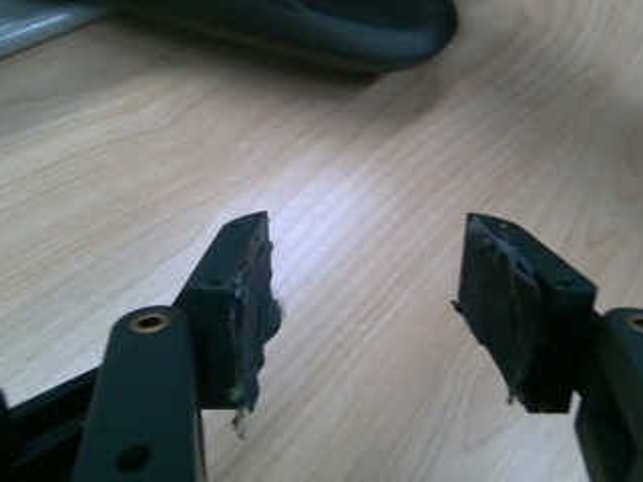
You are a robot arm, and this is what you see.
What's the difference between how far pixel (x=322, y=129) is and how far pixel (x=129, y=246) is from the camera (m)?
=> Depth difference is 0.051 meters.
Okay, pixel (x=501, y=237) versus pixel (x=402, y=147): which one's closer to the camera?
=> Pixel (x=501, y=237) is closer.
Could you estimate how far pixel (x=629, y=239) is from the camera (m)?
=> Its depth is about 0.230 meters.
Work out how much farther pixel (x=195, y=119) lies from the camera than pixel (x=489, y=446) does. Measure in m.
=> Roughly 0.037 meters farther from the camera.
Length of the straight line joining pixel (x=195, y=119) and pixel (x=322, y=129) (m)?
=> It comes to 0.059 meters.
